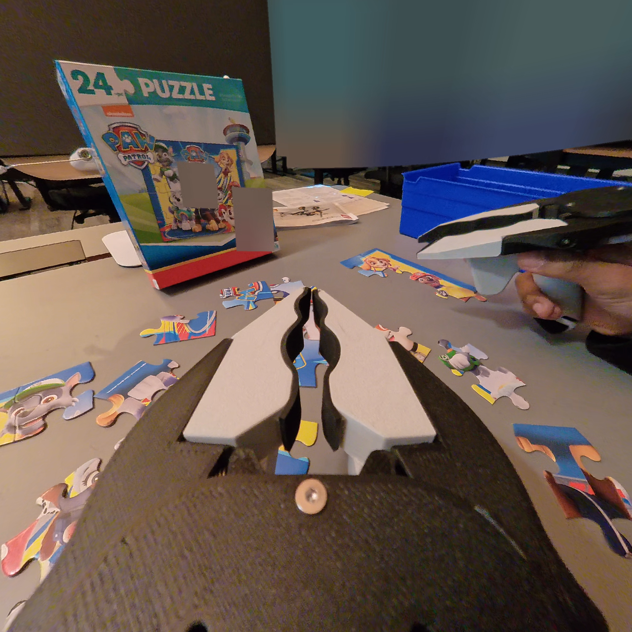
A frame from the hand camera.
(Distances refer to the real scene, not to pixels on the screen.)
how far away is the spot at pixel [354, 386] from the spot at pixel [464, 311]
11.2 inches
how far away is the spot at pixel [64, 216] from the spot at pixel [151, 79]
136.8 inches
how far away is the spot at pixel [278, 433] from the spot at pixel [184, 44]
19.2 inches
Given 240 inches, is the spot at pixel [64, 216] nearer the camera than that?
yes
